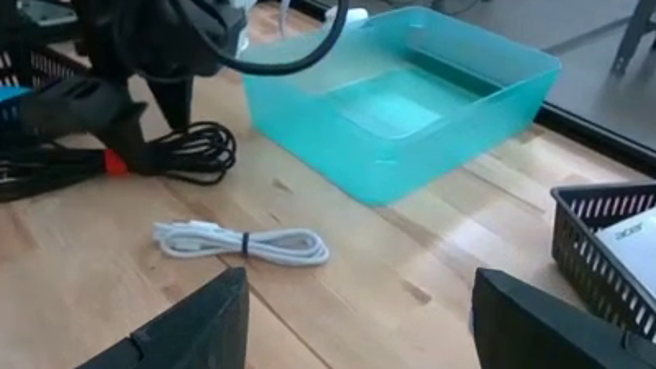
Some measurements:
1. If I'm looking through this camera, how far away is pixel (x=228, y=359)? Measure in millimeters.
87 millimeters
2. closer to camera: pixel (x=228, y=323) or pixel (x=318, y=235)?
Pixel (x=228, y=323)
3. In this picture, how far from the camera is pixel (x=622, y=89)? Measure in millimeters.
2719 millimeters
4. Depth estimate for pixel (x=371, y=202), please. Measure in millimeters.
413 millimeters
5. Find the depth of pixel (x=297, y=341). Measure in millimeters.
304 millimeters
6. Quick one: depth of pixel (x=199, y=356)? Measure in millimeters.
73 millimeters
